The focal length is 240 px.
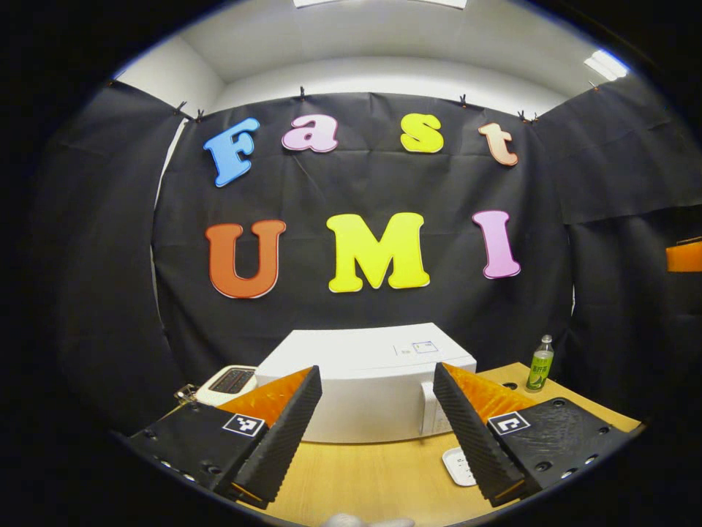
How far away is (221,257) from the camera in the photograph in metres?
0.760

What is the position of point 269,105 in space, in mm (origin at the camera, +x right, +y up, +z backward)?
(-426, 855, -828)

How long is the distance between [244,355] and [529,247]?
4.000 feet

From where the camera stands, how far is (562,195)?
0.725m

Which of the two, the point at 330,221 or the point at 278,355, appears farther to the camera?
the point at 330,221

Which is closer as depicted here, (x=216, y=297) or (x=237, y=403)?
(x=237, y=403)

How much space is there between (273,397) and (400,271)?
2.393ft

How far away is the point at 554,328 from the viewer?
0.731 meters

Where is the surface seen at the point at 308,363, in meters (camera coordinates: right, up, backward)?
(-0.087, -0.214, -0.404)

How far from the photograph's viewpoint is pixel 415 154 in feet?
2.722

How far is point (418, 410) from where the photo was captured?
365 millimetres

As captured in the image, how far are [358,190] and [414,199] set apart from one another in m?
0.213

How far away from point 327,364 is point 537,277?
910mm

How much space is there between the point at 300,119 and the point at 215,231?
0.636m

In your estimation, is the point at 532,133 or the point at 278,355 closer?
the point at 278,355

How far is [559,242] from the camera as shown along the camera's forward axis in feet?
2.435

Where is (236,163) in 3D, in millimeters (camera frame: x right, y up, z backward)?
(-486, 461, -803)

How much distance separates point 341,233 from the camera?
2.657 feet

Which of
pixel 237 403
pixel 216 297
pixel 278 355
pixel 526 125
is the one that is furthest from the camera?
pixel 526 125

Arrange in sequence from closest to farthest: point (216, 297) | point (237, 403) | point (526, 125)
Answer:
point (237, 403), point (216, 297), point (526, 125)

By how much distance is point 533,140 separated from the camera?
31.99 inches

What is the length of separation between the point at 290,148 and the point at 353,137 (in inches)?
10.21

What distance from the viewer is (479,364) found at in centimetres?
74.8
